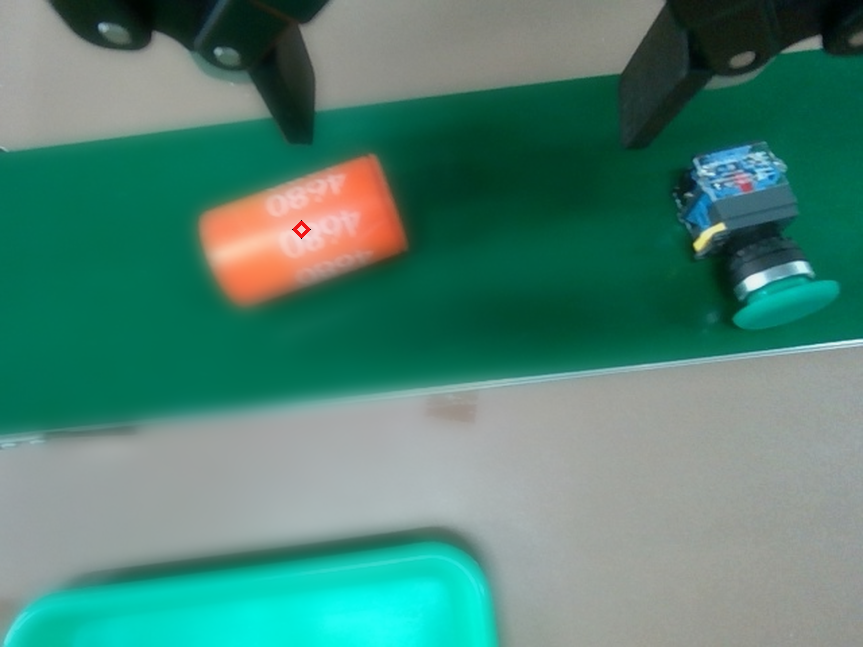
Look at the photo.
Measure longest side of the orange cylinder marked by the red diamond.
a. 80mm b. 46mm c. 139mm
a
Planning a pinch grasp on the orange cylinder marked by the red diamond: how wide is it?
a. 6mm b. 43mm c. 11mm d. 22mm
b
